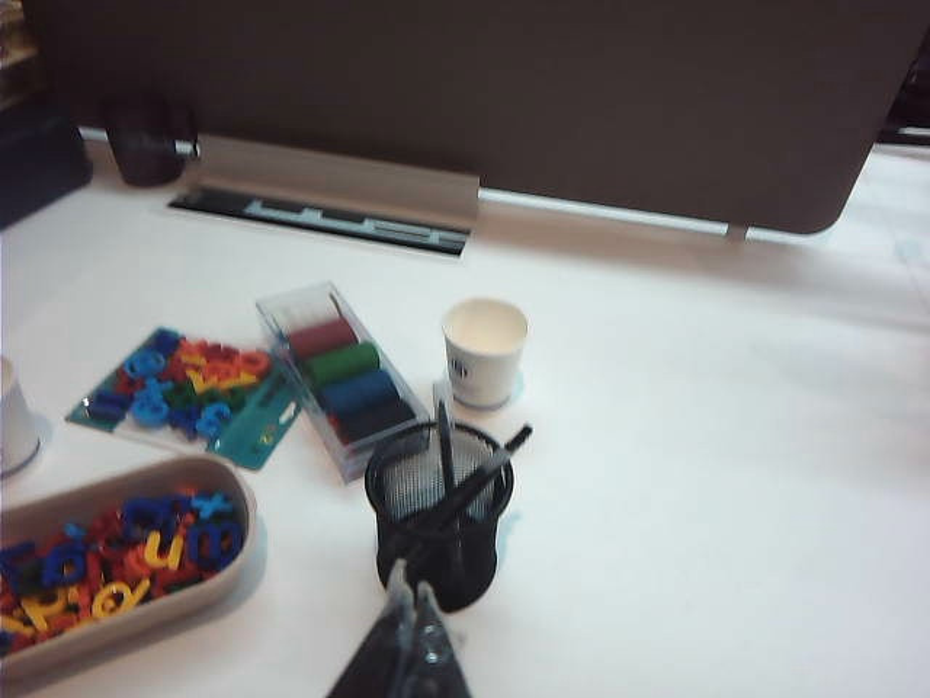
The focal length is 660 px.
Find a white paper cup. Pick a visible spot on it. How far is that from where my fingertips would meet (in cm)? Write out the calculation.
Where the fingertips would meet: pixel (411, 604), depth ~ 9.6 cm
White paper cup: pixel (483, 351), depth ~ 54.3 cm
Ahead = object depth - fingertip depth = 54.3 - 9.6 = 44.7 cm
Right of the fingertips ~ 1.7 cm
Down from the fingertips ~ -3.4 cm
Distance = sqrt(ahead**2 + right**2 + down**2) = sqrt(44.7**2 + 1.7**2 + (-3.4)**2) = 44.9 cm
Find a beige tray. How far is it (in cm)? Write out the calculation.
Position in the image: (218, 567)
Edges: (85, 484), (143, 633)
Size in pixels = sqrt((143 - 85)**2 + (633 - 484)**2) = 160 px
Physical size ~ 10.9 cm
Distance from the camera = focal length * physical size / size in pixels = 660 * 10.9 / 160 = 45.0 cm
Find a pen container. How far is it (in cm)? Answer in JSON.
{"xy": [438, 514], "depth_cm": 42.2}
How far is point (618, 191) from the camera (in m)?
0.802
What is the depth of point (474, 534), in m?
0.381
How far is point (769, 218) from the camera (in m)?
0.785
